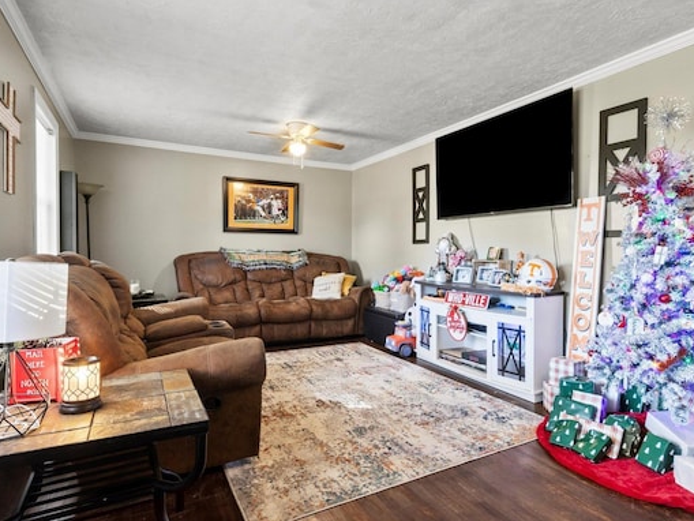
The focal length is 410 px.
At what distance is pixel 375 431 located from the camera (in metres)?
2.46

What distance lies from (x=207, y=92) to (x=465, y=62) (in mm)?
2055

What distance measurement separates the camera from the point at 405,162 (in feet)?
16.9

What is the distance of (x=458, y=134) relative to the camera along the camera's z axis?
404 cm

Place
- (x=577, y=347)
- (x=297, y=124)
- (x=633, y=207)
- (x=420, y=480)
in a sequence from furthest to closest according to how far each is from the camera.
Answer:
1. (x=297, y=124)
2. (x=577, y=347)
3. (x=633, y=207)
4. (x=420, y=480)

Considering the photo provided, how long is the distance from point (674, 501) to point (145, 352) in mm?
2679

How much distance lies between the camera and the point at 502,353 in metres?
3.22

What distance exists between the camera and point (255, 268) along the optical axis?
537 centimetres

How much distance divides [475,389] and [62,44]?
3730 mm

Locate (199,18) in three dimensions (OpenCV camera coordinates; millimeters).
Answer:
(-821, -1352, 2348)

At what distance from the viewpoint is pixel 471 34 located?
2.49 metres

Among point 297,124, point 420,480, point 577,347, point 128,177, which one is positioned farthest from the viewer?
point 128,177

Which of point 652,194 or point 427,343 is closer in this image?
point 652,194

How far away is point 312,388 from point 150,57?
8.63 ft

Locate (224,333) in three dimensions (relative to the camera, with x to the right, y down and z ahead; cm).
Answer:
(-93, 56, 316)

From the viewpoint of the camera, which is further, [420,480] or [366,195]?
[366,195]

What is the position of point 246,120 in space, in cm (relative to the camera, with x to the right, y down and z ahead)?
(-101, -140, 417)

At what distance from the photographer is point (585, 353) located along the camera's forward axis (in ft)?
8.77

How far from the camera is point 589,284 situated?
2969 millimetres

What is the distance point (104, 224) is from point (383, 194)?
11.3 ft

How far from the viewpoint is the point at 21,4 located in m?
2.27

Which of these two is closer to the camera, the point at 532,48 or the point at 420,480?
the point at 420,480

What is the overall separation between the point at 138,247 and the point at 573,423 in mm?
4837
